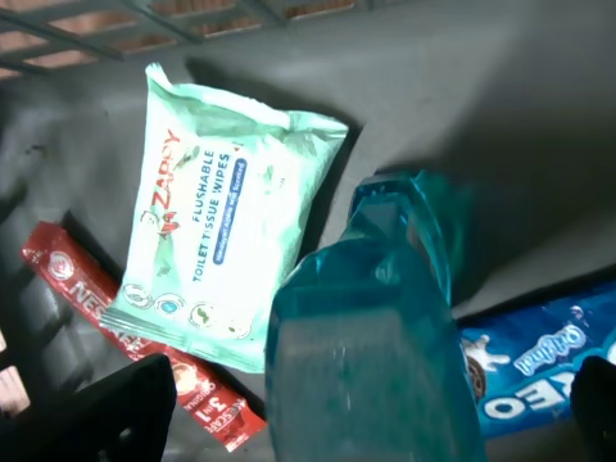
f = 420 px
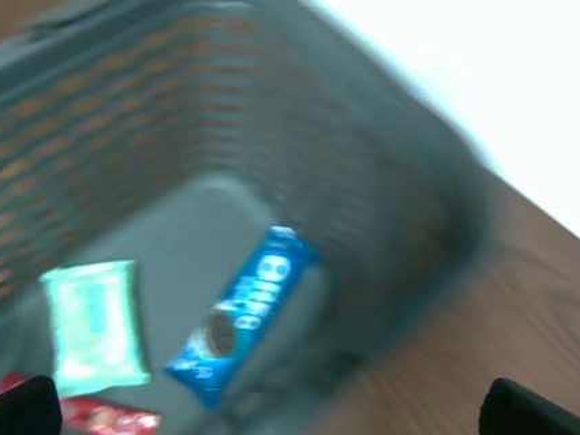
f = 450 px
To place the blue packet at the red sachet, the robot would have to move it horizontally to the left in the image.
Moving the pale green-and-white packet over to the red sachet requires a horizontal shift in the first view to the left.
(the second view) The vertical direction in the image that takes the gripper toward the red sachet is down.
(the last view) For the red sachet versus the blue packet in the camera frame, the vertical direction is down.
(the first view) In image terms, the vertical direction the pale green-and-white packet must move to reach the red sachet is down.
